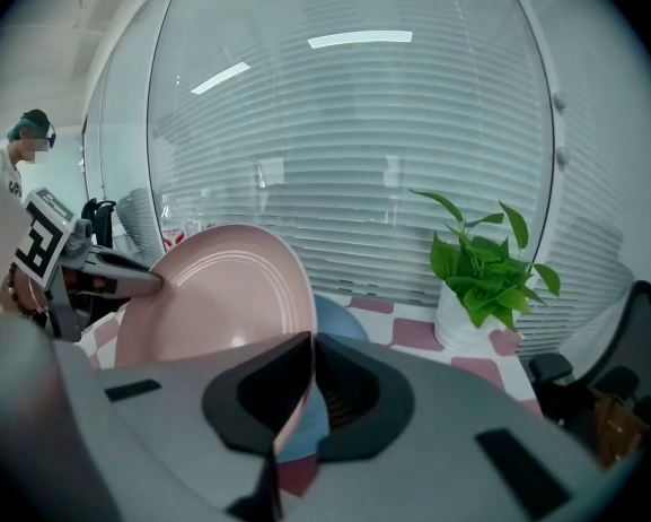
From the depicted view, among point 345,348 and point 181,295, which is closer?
point 345,348

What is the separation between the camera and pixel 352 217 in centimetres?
31.3

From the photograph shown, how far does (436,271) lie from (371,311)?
13.7 centimetres

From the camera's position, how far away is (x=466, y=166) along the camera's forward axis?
21.5 cm

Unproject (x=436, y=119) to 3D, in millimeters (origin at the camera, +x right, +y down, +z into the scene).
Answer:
(183, -226, 198)

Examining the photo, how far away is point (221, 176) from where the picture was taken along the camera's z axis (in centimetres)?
35.1

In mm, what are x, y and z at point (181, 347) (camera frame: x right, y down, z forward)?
(-157, 97, 141)

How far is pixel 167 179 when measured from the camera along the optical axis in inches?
15.53

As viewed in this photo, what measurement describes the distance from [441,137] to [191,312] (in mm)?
433

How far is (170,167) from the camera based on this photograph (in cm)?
37.3

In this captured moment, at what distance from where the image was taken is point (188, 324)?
15.2 cm

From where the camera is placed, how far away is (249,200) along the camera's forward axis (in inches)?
14.08

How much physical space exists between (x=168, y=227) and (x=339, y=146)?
0.400 metres

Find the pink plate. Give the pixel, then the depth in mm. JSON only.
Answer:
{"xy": [218, 297], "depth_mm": 163}

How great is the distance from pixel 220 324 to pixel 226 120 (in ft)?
1.398

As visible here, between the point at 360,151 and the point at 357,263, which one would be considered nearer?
the point at 360,151

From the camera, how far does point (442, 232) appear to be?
275 millimetres

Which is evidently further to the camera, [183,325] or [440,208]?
[440,208]
